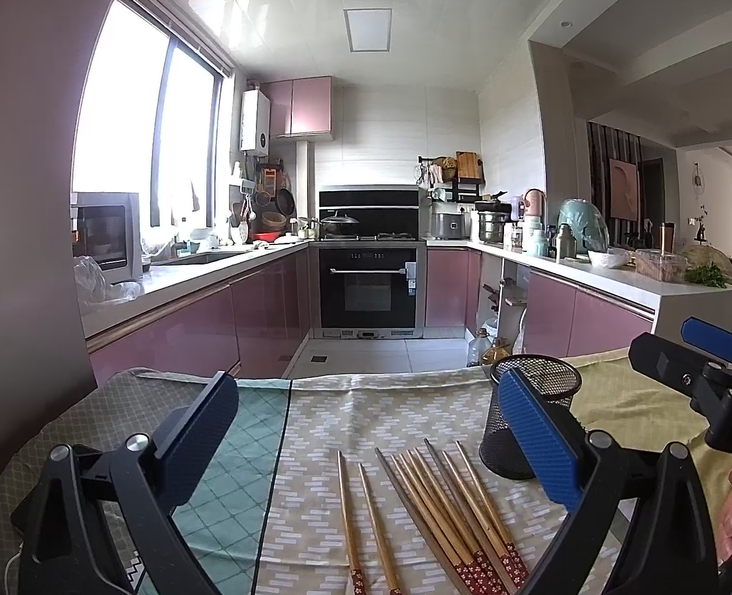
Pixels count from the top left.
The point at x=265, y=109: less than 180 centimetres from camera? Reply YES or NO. NO.
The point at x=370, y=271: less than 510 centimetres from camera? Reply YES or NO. YES.
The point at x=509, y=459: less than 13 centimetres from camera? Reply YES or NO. NO.
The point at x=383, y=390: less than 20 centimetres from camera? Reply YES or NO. NO.
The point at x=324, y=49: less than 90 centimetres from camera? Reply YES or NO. NO.
